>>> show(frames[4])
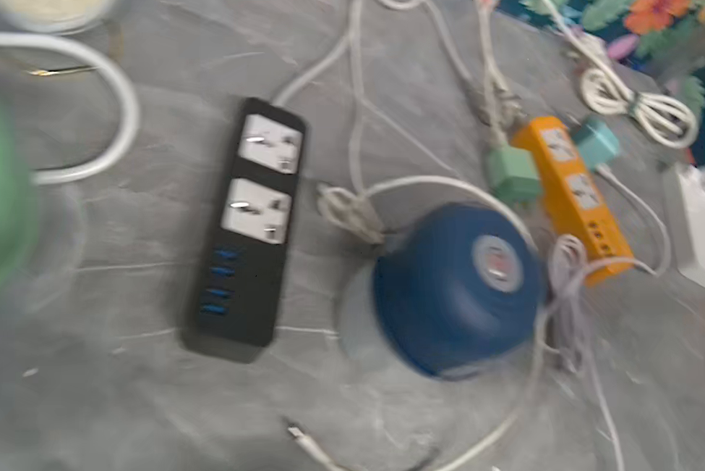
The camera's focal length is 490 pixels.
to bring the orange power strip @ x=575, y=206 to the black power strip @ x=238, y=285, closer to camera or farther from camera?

closer

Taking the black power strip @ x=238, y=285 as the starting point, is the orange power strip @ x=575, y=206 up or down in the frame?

up

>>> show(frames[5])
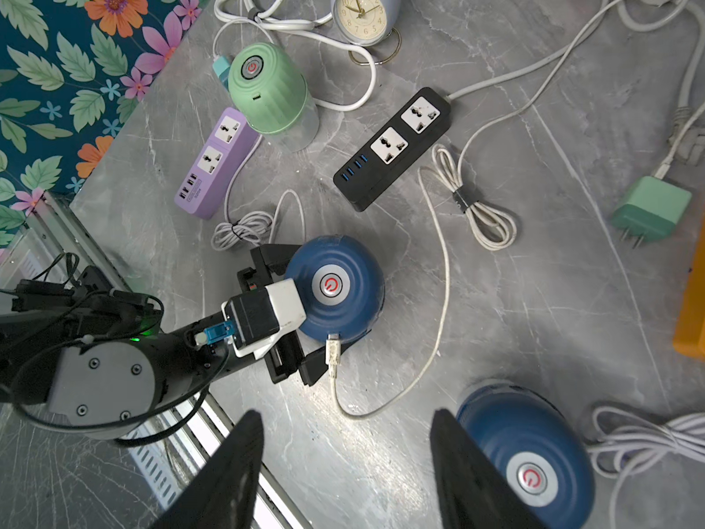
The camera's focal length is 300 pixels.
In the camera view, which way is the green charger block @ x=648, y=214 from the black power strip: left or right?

right

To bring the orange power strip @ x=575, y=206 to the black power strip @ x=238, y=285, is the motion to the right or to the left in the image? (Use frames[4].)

left

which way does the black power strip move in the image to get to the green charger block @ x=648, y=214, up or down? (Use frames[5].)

down

